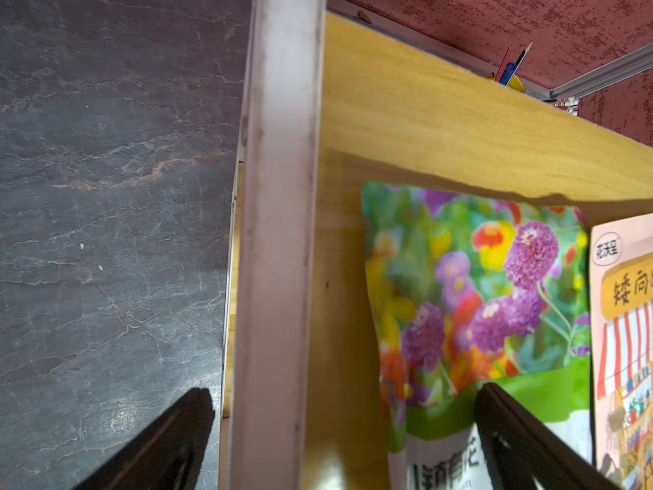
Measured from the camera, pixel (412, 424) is 7.6 cm away.
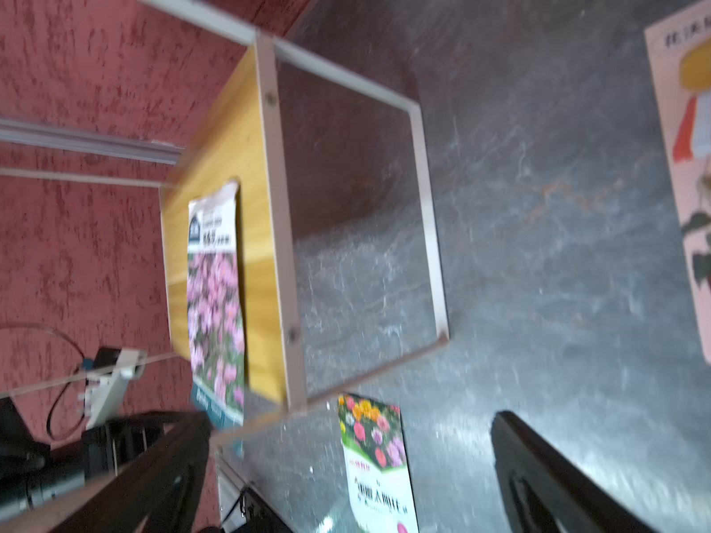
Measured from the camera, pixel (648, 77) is 17.2 cm away.
